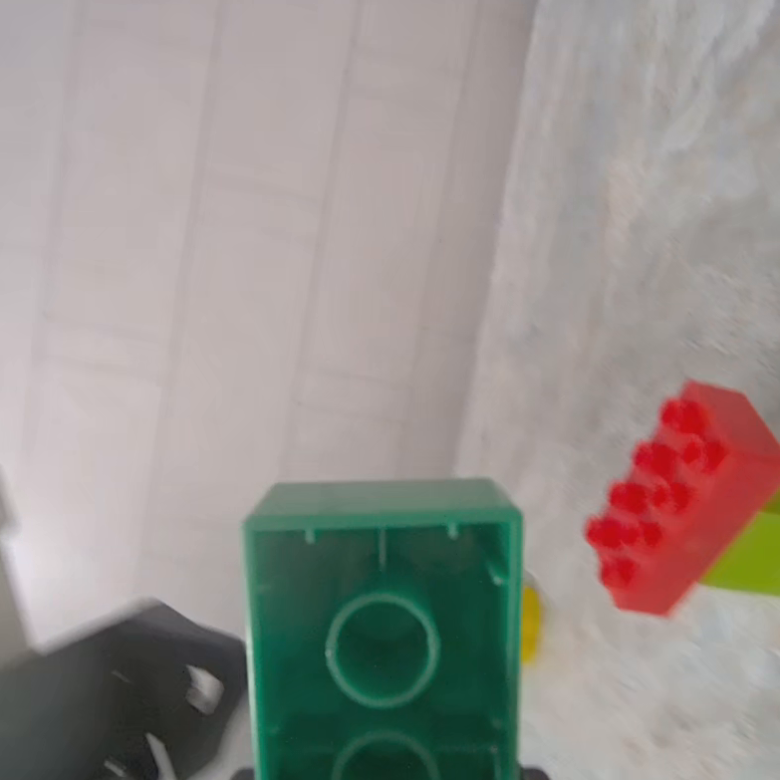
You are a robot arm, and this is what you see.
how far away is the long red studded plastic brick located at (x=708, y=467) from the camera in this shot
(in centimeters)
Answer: 18.0 cm
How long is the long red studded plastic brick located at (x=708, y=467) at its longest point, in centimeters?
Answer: 7.0 cm
